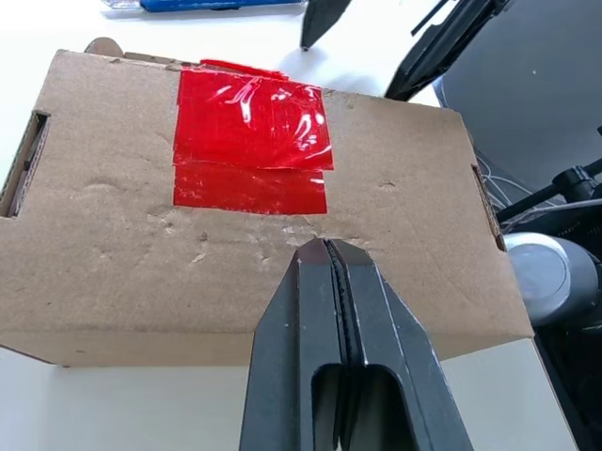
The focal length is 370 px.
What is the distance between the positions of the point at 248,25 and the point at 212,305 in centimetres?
25.4

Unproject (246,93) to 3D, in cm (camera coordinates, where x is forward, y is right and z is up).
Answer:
(11.6, -1.7, 4.3)

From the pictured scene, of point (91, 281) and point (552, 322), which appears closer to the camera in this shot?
point (91, 281)

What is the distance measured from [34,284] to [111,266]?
1.8cm

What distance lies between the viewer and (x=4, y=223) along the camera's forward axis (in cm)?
9.4

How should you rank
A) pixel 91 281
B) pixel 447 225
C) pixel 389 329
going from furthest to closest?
pixel 447 225 > pixel 91 281 > pixel 389 329

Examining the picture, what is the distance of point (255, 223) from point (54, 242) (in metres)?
0.053

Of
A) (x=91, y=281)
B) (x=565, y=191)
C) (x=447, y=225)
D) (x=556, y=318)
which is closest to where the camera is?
(x=91, y=281)

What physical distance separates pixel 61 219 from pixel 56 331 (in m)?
0.029

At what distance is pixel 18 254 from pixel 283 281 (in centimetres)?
6.8

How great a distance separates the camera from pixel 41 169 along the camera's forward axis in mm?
102

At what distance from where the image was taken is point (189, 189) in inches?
4.27

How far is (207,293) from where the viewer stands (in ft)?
0.320

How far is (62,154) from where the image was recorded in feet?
0.342

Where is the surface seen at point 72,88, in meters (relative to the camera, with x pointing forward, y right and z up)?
(0.114, -0.072, 0.044)

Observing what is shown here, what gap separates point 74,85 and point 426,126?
0.129 m

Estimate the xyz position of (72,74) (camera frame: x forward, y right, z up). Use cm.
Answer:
(11.6, -7.3, 5.0)

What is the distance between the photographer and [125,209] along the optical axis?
3.99 inches

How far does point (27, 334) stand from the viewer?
3.41 inches

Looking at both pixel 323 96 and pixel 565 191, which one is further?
pixel 565 191

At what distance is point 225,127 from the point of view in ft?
0.399

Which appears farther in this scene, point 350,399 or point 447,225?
point 447,225

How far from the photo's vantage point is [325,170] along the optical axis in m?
0.125
